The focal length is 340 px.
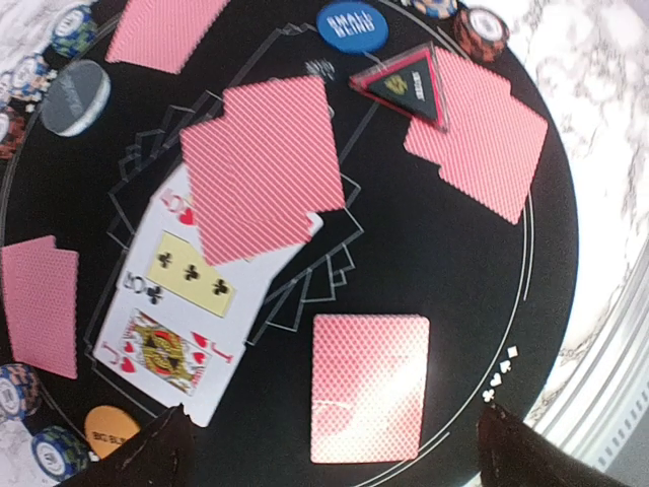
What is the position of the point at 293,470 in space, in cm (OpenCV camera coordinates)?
(-2.3, 13.8, 18.5)

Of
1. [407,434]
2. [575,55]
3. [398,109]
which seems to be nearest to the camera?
[407,434]

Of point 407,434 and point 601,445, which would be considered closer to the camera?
point 407,434

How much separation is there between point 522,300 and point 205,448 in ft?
0.742

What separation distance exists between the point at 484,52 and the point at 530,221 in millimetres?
126

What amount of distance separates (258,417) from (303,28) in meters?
0.255

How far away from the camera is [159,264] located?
188 millimetres

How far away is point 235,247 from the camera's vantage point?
0.191 m

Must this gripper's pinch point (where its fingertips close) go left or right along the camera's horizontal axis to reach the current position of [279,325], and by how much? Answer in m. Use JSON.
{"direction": "left", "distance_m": 0.030}

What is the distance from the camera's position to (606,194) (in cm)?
21.3

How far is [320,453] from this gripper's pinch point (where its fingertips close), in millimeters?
104

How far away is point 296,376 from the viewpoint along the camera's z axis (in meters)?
0.189

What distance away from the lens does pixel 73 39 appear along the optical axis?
18.0 centimetres

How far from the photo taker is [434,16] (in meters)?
0.210

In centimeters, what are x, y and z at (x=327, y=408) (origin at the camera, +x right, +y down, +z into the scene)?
(-0.2, 8.8, 17.8)

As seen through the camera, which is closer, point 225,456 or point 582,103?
point 225,456

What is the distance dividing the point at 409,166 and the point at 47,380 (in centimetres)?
29.3

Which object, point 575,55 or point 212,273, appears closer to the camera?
point 212,273

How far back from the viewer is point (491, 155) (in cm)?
20.4

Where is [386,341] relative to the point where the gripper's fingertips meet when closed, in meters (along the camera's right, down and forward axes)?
(0.030, -0.003, 0.089)

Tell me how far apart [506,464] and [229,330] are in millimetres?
157

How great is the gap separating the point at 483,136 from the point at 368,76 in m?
0.085

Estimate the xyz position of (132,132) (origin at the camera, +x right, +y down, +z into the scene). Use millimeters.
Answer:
(-131, -78, 192)

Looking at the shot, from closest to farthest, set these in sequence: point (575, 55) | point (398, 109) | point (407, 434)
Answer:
point (407, 434), point (398, 109), point (575, 55)

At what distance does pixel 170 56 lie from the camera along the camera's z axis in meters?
0.196

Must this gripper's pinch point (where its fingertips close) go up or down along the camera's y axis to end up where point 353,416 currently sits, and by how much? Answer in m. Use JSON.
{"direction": "down", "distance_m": 0.041}

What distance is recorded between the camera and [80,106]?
0.604 ft
